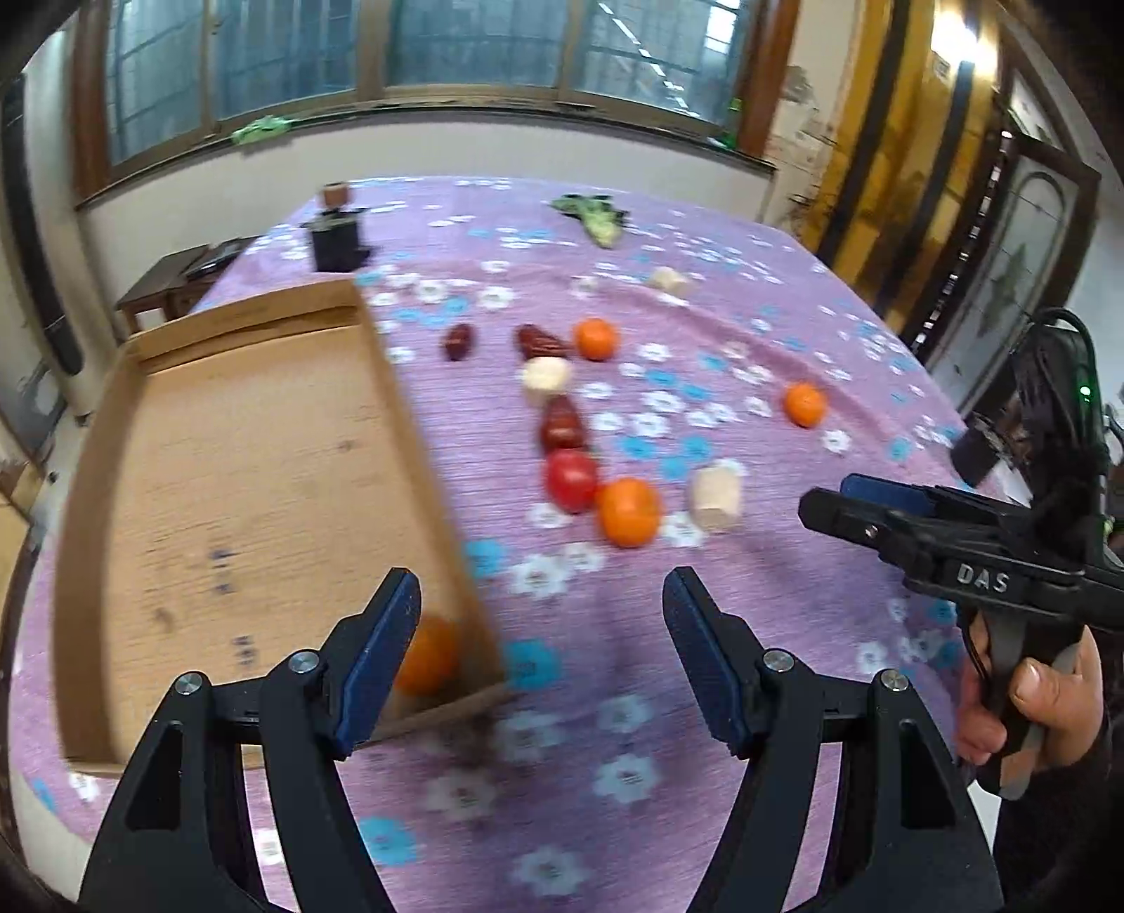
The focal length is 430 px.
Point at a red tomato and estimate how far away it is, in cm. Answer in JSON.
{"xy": [571, 470], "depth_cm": 20.8}
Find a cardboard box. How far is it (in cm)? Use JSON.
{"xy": [255, 480], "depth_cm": 19.9}
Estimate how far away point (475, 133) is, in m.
1.027
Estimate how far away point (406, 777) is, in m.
0.127
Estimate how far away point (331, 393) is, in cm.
25.4
